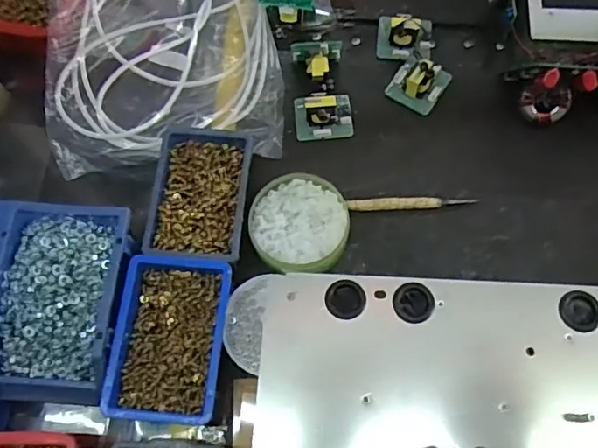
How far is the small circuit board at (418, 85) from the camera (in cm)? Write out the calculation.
Edge pixels: (432, 61), (403, 105)
Actual size ≈ 6.2 cm
Apparent size = √((432 − 403)² + (105 − 61)²) = 53 px
Focal length ≈ 540 px
Distance from the camera = focal length × actual size ÷ apparent size = 540 × 6.2 ÷ 53 = 63.2 cm
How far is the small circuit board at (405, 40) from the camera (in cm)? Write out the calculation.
Edge pixels: (376, 44), (435, 44)
Actual size ≈ 7.0 cm
Apparent size = 435 − 376 = 59 px
Distance from the camera = focal length × actual size ÷ apparent size = 540 × 7.0 ÷ 59 = 64.1 cm
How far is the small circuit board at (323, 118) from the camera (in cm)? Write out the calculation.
Edge pixels: (294, 117), (352, 118)
Actual size ≈ 6.6 cm
Apparent size = √((352 − 294)² + (118 − 117)²) = 58 px
Distance from the camera = focal length × actual size ÷ apparent size = 540 × 6.6 ÷ 58 = 61.4 cm
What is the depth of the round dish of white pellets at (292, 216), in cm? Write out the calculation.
Edge pixels: (248, 222), (350, 222)
Actual size ≈ 10.6 cm
Apparent size = 350 − 248 = 102 px
Distance from the camera = focal length × actual size ÷ apparent size = 540 × 10.6 ÷ 102 = 56.1 cm
